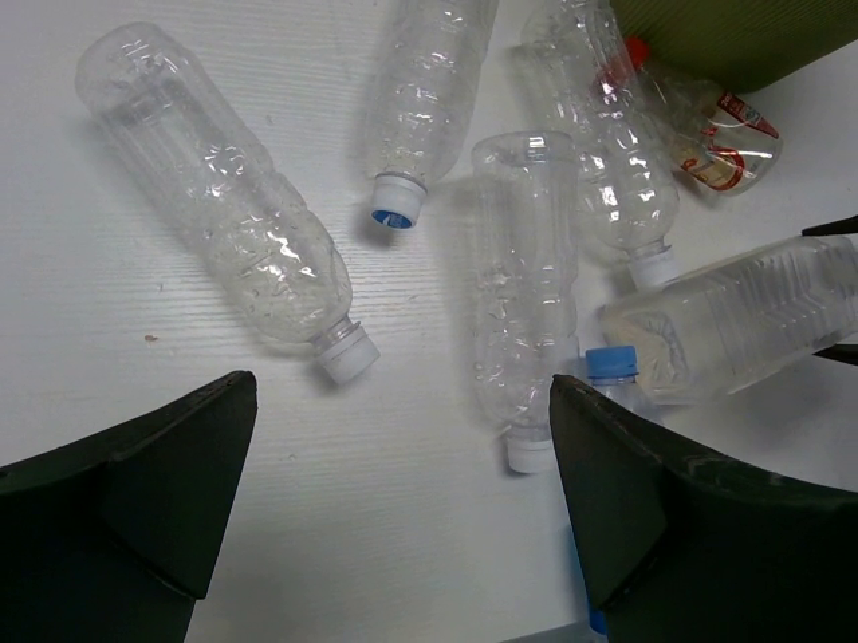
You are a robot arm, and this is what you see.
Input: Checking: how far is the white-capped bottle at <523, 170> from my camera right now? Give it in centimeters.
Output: 30.8 cm.
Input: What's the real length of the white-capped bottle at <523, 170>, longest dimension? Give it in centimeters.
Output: 20.6 cm.
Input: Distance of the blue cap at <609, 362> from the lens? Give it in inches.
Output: 13.4 in.
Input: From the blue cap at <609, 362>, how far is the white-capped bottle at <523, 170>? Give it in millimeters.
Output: My estimate is 134 mm.
